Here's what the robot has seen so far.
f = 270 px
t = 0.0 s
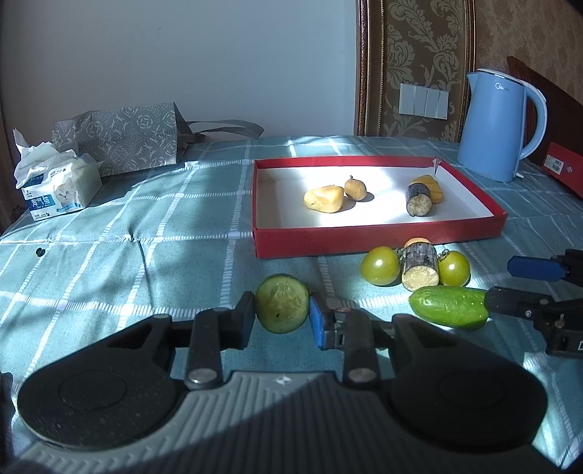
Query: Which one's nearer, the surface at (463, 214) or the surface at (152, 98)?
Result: surface at (463, 214)
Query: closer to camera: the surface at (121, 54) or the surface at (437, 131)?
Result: surface at (121, 54)
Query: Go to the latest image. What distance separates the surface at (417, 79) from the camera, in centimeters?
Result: 60.6
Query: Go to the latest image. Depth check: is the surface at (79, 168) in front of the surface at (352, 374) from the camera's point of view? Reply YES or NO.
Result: NO
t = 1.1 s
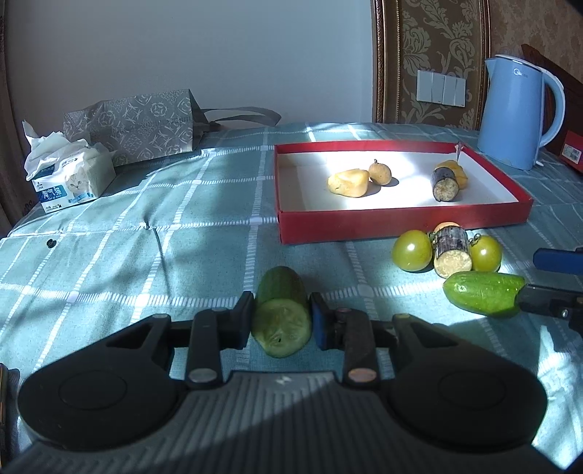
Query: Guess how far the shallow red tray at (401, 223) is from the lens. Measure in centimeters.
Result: 23.0
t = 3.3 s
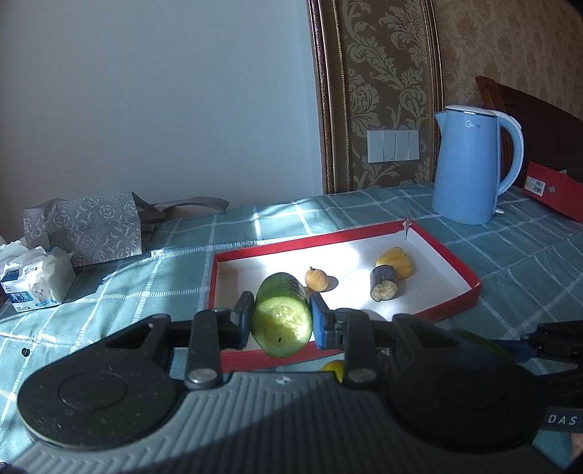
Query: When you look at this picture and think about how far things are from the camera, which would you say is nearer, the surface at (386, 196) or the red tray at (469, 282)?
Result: red tray at (469, 282)
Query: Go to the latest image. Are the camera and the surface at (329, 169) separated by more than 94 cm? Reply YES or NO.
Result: NO
